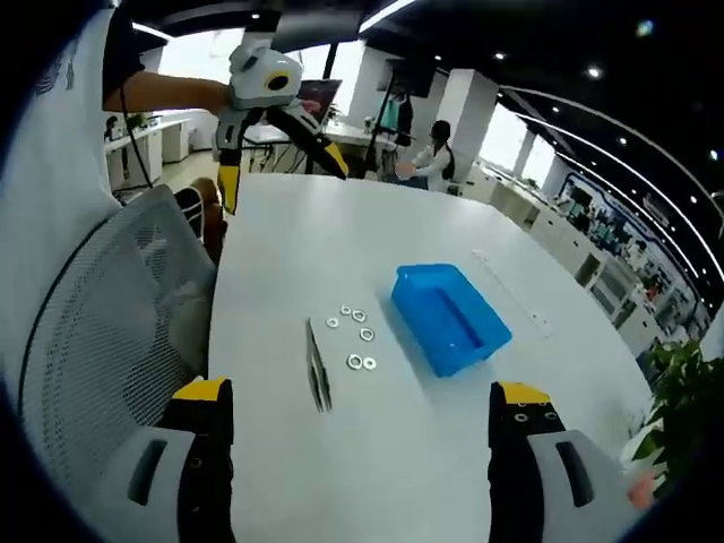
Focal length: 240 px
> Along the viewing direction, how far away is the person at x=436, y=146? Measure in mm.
around 2002 mm
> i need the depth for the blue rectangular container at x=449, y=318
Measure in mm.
around 365 mm
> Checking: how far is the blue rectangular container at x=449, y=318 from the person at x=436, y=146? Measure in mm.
around 2185 mm
